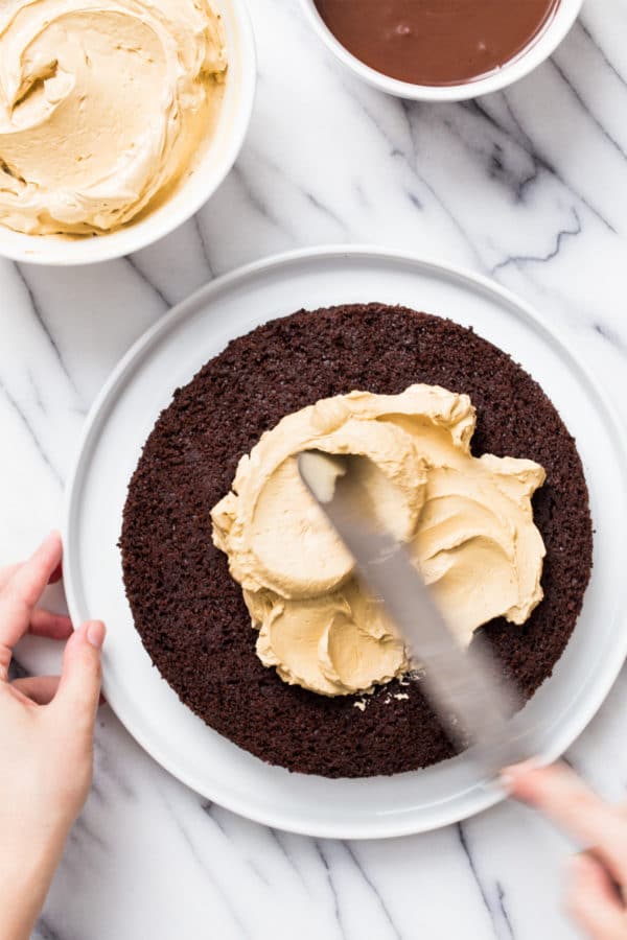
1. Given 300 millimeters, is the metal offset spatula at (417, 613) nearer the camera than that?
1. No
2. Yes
1
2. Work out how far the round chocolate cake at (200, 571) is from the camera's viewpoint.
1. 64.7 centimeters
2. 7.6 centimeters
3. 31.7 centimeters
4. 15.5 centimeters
1
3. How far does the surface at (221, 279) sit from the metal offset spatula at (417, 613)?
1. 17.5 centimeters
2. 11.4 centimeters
1
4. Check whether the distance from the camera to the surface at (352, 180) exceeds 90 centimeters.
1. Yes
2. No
2
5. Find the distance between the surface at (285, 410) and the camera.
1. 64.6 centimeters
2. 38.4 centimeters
1
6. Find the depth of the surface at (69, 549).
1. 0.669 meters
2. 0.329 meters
1
